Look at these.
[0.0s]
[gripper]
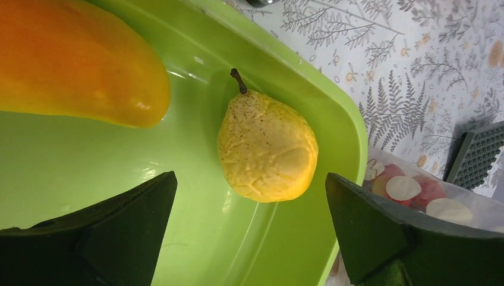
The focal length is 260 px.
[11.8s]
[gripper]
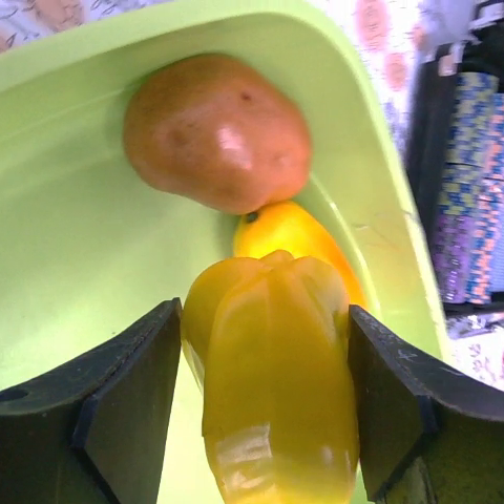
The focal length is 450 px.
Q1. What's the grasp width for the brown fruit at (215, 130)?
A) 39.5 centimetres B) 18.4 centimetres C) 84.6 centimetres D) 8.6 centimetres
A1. D

